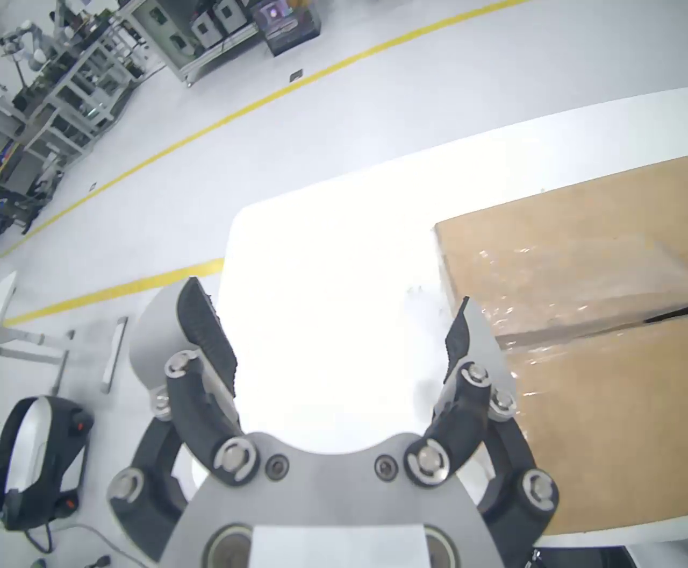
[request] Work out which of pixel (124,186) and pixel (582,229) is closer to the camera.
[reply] pixel (582,229)
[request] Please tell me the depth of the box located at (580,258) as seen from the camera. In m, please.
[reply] 0.19 m
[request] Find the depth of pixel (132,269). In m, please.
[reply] 1.83 m
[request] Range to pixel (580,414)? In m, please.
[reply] 0.16 m
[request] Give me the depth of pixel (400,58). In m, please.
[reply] 1.54 m
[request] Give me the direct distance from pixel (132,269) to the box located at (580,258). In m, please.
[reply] 2.35 m
